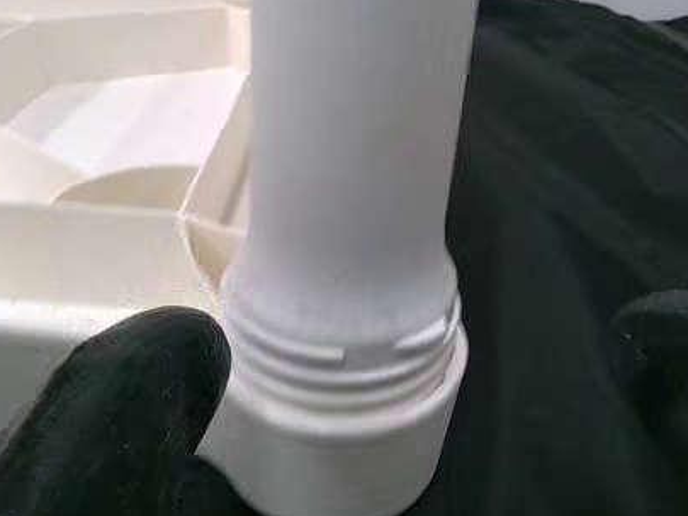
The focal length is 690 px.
**Question:** distance from camera to pixel (357, 9)? Give it in cm. Format: JSON
**Answer:** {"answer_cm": 9.5}

**Question:** What's the distance to pixel (654, 431) from the camera position? Give it in cm. Format: JSON
**Answer:** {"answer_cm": 9.0}

**Question:** From where this photo was taken, how far away is the upright leg located at (359, 112)? Give it in cm. Format: JSON
**Answer:** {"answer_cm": 10.3}

